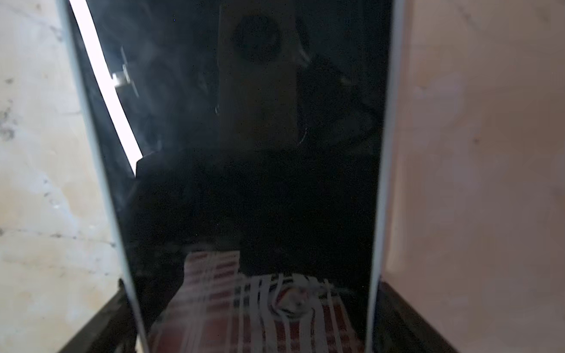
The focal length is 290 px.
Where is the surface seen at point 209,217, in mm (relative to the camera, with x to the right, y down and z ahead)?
(-21, 11, 83)

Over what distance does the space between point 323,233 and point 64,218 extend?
80mm

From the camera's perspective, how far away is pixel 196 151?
76 mm

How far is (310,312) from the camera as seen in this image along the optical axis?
0.097 meters

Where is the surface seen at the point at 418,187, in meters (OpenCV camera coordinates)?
(0.040, 0.002, 0.093)

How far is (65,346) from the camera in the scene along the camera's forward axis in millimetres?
68

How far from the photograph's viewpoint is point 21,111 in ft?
0.232

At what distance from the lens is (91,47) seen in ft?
0.211

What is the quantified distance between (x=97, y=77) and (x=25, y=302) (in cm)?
8.2

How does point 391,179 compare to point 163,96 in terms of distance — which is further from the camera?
point 391,179

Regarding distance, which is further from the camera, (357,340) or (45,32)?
(357,340)

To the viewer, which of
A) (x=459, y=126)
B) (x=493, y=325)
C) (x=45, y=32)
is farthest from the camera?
(x=493, y=325)

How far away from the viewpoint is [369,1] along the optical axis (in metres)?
0.069

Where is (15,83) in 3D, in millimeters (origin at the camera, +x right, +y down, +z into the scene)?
(-71, -23, 68)

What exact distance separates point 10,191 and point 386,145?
0.367 ft

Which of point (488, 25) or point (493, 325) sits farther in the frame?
point (493, 325)

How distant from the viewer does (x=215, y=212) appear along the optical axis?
0.083 m

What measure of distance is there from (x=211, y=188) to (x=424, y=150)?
0.062 metres

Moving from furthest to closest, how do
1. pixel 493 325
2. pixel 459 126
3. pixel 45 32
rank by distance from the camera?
pixel 493 325, pixel 459 126, pixel 45 32

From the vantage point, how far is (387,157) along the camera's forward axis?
3.46 inches

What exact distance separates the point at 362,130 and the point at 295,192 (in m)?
0.024

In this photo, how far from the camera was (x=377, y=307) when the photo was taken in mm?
98

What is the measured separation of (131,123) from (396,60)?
0.072 m
